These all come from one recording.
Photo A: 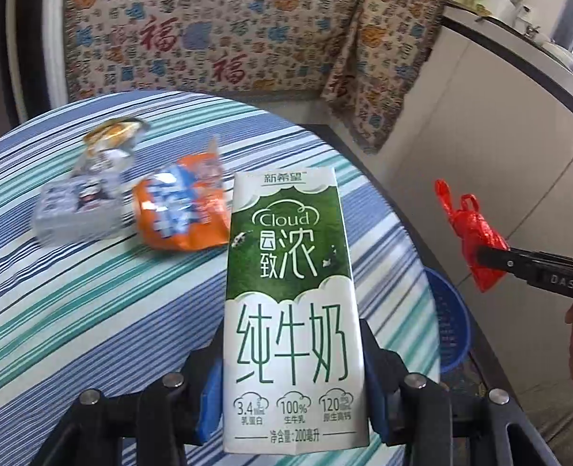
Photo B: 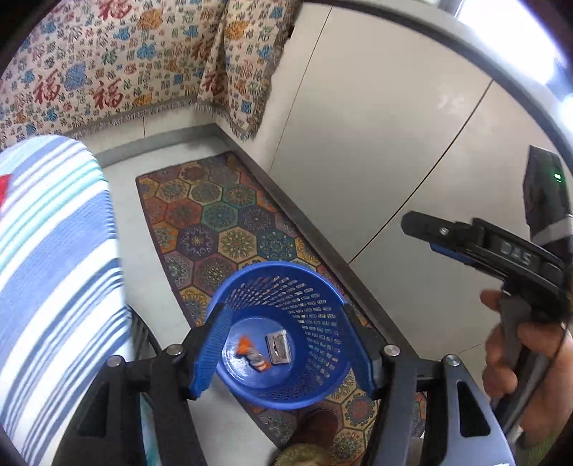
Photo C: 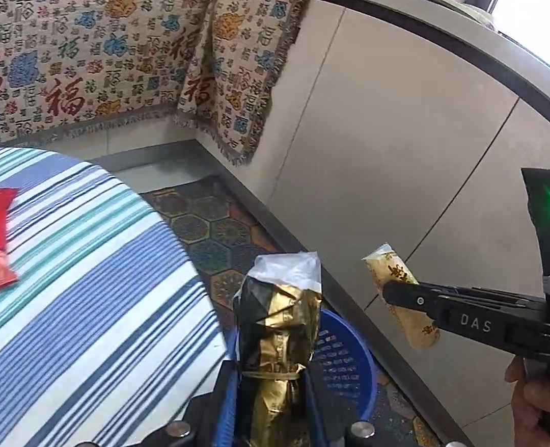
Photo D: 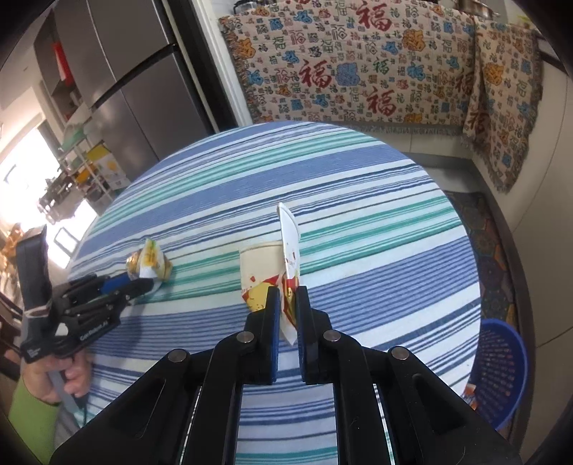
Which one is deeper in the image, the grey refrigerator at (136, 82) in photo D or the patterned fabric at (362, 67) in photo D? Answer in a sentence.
The more distant is the grey refrigerator.
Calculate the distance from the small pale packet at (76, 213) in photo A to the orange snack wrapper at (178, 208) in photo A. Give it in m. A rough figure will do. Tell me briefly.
About 0.10 metres, straight-line.
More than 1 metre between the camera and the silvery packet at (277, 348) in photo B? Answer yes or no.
no
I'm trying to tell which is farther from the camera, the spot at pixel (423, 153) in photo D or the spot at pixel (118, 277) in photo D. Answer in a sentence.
The spot at pixel (423, 153) in photo D is further away.
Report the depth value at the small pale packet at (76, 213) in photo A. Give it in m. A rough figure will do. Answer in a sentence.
The camera is 0.20 metres from the small pale packet at (76, 213) in photo A.
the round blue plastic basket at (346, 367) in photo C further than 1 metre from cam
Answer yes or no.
no
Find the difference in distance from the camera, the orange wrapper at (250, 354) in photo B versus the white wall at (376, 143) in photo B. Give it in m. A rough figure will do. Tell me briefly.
0.07 metres.
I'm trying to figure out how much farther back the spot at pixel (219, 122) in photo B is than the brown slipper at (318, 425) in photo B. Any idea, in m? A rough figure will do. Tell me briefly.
By about 0.46 metres.
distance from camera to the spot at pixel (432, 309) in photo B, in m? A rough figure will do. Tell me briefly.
Close to 0.44 metres.
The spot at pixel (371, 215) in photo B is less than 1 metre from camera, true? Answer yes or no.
yes
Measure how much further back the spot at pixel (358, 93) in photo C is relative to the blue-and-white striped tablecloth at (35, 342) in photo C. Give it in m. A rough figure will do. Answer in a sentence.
My estimate is 0.47 metres.
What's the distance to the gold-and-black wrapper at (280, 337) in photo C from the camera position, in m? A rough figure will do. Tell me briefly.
0.11 metres from the camera.
